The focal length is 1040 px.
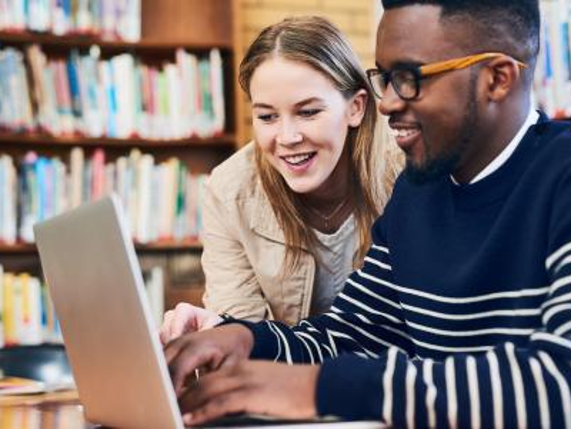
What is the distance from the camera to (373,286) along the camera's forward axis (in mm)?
1361

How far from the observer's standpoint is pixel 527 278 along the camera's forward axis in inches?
40.9

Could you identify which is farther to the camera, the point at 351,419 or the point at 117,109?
the point at 117,109

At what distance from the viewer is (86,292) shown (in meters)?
1.03

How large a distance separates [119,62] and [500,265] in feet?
9.41

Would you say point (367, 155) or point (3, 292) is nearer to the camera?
point (367, 155)

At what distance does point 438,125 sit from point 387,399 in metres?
0.37

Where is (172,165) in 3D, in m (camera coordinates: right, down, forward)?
(-0.42, -0.18, 3.81)

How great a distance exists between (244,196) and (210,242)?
14 cm

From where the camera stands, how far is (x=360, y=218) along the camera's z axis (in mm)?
1958

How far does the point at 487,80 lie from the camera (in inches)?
43.1

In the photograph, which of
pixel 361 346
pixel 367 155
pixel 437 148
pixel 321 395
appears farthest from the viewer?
pixel 367 155

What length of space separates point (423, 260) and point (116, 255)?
0.44 metres

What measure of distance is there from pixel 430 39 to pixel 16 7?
111 inches

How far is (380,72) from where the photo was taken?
3.72 ft

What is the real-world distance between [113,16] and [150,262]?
3.01ft

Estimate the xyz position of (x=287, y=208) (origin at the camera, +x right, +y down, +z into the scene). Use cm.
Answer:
(0, -1, 197)

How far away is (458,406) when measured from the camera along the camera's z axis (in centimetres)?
82

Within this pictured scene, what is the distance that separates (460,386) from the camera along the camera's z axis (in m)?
0.83

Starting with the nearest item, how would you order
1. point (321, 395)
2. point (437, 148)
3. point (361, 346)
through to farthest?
1. point (321, 395)
2. point (437, 148)
3. point (361, 346)

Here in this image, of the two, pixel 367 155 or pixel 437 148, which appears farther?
pixel 367 155

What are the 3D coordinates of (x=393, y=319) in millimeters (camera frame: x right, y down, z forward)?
(141, 137, 1355)

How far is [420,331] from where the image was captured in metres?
1.23
